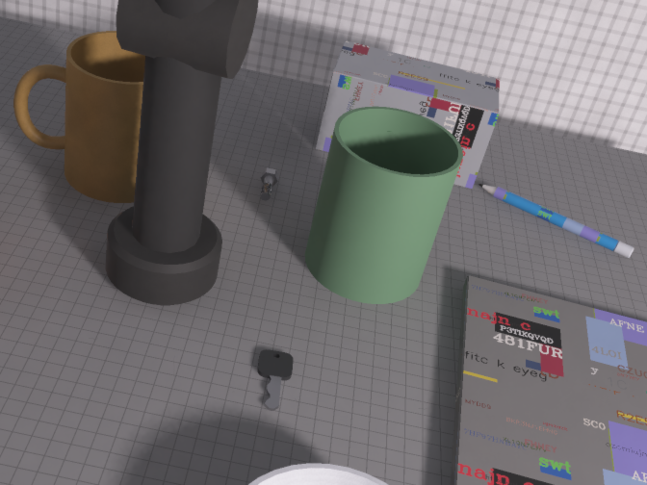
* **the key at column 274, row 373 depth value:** 540 millimetres
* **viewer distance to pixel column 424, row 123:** 618 millimetres
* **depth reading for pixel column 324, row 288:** 619 millimetres
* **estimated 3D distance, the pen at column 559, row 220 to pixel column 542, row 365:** 190 millimetres
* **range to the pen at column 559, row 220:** 737 millimetres
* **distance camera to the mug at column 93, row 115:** 607 millimetres
